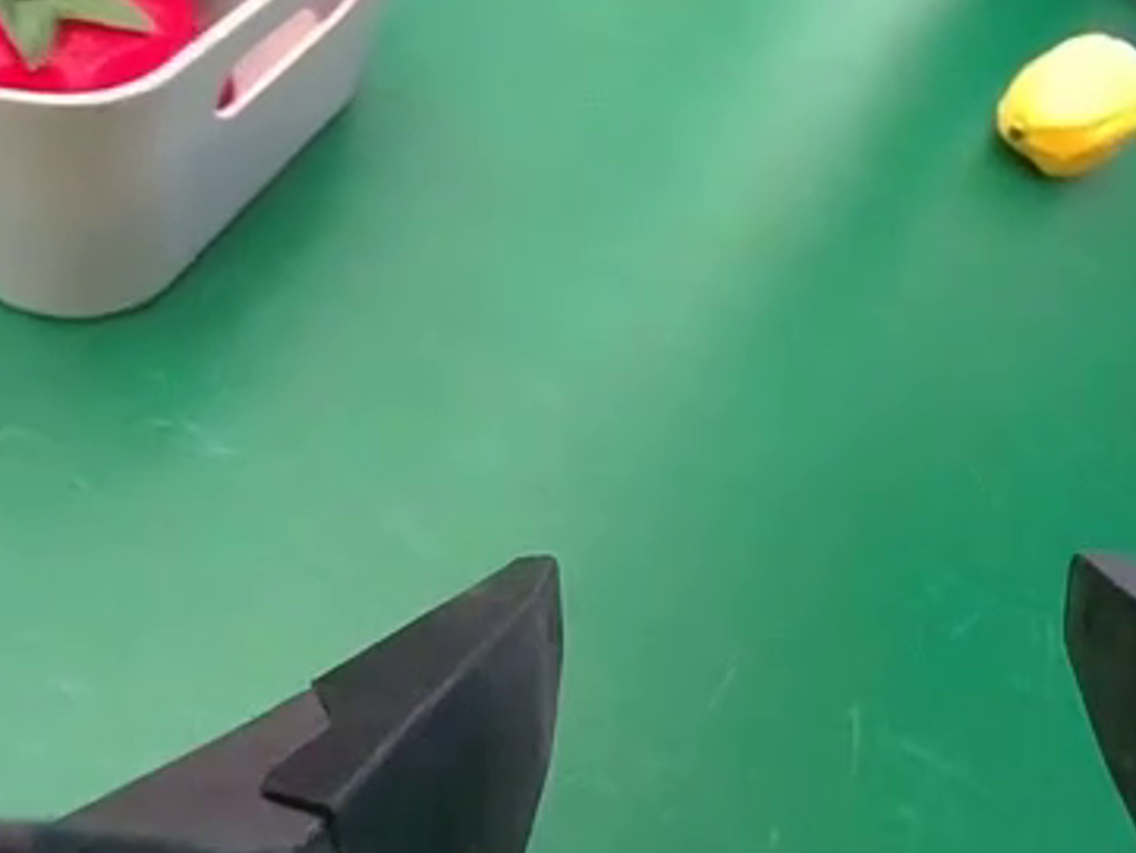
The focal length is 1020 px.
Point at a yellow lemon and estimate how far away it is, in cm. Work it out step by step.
Location: (1080, 99)
Edge pixels: (1025, 155), (1132, 49)
Size in the image = √((1132 − 1025)² + (155 − 49)²) = 151 px
Actual size ≈ 5.9 cm
Distance from the camera = focal length × actual size / size in the image = 1020 × 5.9 / 151 = 39.9 cm
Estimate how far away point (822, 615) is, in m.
0.28
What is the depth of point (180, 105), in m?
0.19
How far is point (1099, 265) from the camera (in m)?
0.41
